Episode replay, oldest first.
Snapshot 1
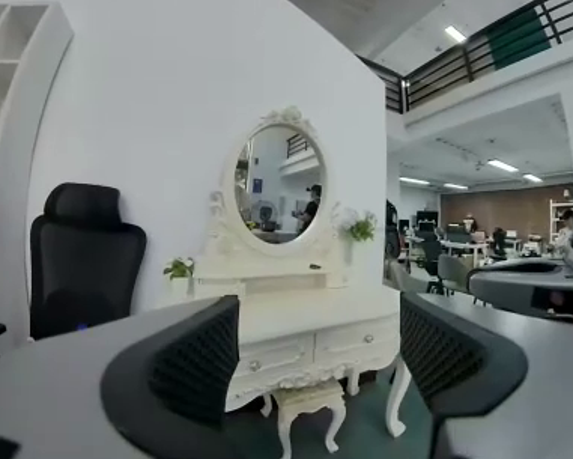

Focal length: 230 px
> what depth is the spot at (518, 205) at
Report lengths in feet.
About 14.5 ft.
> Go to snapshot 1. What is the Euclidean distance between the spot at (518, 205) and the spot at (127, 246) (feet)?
I get 25.9 ft.
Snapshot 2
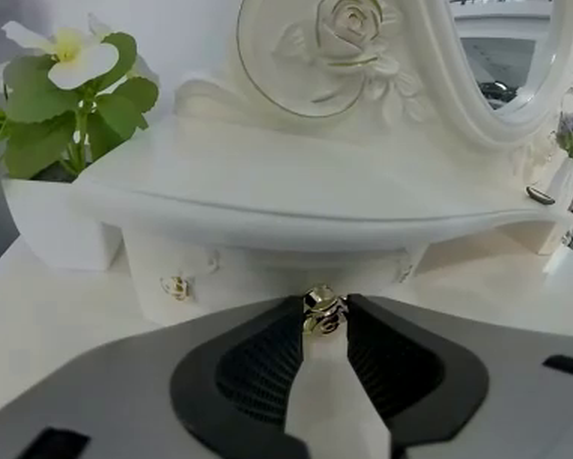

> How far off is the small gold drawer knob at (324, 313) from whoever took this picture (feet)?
Maybe 0.4 ft.
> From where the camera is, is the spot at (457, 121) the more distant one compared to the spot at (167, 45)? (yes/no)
yes
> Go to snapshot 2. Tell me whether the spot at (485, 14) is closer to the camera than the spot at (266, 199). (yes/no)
no
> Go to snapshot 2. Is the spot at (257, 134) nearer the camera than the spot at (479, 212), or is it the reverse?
Looks like the spot at (479, 212).
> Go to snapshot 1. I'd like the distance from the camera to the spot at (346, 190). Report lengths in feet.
Its depth is about 3.9 ft.
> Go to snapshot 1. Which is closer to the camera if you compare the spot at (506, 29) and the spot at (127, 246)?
It looks like the spot at (127, 246) is nearer.
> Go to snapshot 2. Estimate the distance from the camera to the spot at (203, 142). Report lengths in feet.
Looks like 0.4 ft.
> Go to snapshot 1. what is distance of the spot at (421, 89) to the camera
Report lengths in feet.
It's roughly 9.2 ft from the lens.
